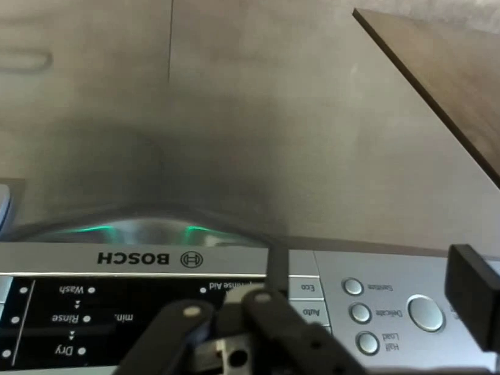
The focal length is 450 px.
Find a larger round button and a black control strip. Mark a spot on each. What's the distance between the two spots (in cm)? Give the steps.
Larger round button: pixel (426, 313), depth: about 25.0 cm
Black control strip: pixel (111, 321), depth: about 20.4 cm
Difference in the image plane: about 15.9 cm
Depth difference = 25.0 - 20.4 = 4.6 cm
Distance = sqrt(difference in the image plane^2 + depth difference^2) = sqrt(15.9^2 + 4.6^2) = 16.6 cm
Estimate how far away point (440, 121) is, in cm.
47.9
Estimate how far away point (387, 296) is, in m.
0.25
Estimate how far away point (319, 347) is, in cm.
9.4
